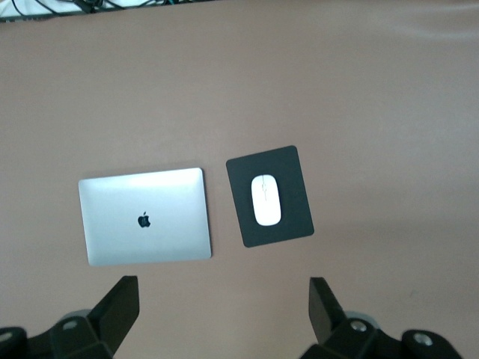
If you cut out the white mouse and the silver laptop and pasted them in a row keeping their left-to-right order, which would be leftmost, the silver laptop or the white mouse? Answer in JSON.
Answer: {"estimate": "the silver laptop"}
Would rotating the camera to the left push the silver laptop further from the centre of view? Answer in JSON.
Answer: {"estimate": "no"}
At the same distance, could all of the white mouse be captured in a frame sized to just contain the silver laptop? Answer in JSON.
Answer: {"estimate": "yes"}
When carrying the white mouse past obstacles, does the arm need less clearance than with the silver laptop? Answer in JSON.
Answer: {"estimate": "yes"}
